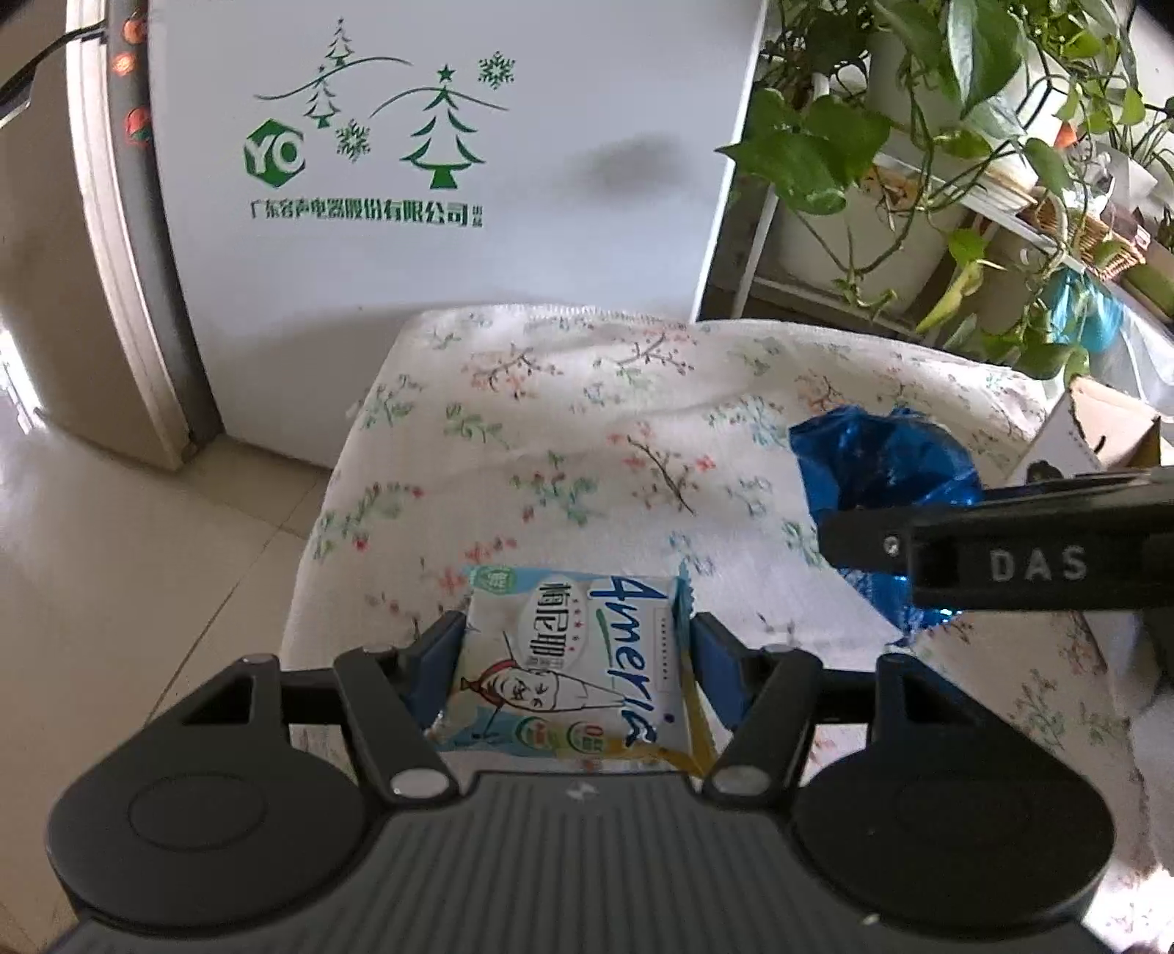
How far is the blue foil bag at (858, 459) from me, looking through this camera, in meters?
Approximately 0.152m.
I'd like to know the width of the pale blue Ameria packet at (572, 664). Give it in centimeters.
Maybe 5.8cm.
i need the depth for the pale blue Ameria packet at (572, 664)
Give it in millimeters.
130mm.
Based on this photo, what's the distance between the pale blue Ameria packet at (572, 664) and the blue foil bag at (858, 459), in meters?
~0.104m
